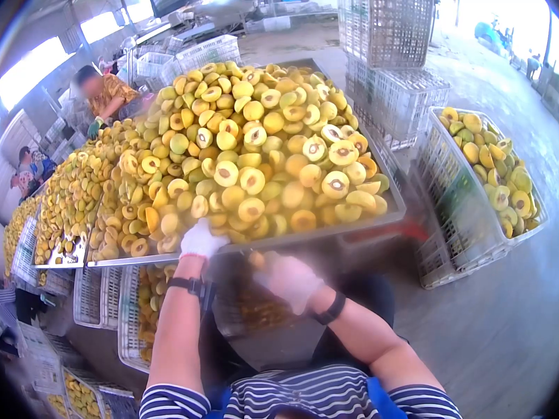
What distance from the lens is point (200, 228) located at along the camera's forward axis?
1.656ft

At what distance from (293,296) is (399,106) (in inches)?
33.90

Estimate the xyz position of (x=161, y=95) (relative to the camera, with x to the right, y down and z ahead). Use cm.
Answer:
(-45.6, -43.3, 64.6)

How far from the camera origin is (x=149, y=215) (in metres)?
0.55

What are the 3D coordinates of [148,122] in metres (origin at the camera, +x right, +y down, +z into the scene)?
(-0.510, -0.333, 0.670)

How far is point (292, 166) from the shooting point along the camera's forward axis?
0.58 metres

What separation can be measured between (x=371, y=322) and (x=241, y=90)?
74.6 centimetres

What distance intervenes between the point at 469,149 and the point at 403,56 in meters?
0.55

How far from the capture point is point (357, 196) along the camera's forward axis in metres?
0.48

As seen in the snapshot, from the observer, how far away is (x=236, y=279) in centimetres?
84.5

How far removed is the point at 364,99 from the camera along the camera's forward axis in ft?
3.27

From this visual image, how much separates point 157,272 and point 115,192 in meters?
0.41

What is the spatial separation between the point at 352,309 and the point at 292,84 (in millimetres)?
679

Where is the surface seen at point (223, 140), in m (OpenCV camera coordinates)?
(-0.176, -0.214, 0.628)

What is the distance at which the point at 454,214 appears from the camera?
0.53 m

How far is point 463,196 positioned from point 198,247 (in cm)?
75.2

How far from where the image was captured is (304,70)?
2.977 feet

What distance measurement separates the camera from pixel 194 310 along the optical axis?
368 mm
